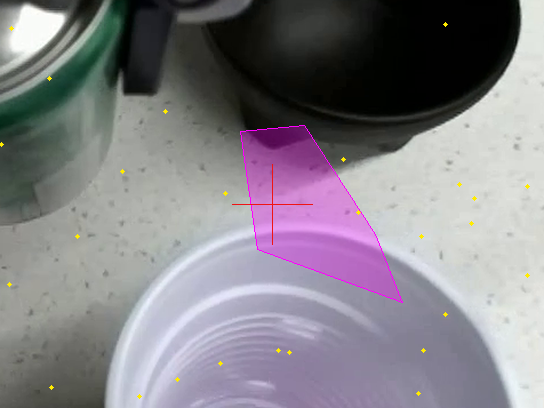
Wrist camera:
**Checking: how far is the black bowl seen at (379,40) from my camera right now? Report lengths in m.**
Roughly 0.327 m.

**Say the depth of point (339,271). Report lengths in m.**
Roughly 0.219 m.

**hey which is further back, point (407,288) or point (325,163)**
Point (325,163).

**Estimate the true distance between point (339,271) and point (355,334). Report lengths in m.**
Roughly 0.023 m.

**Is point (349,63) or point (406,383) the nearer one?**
Point (406,383).

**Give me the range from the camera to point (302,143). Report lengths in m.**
Roughly 0.361 m.

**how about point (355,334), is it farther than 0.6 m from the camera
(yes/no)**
No.

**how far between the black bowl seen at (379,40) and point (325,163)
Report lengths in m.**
Roughly 0.059 m.

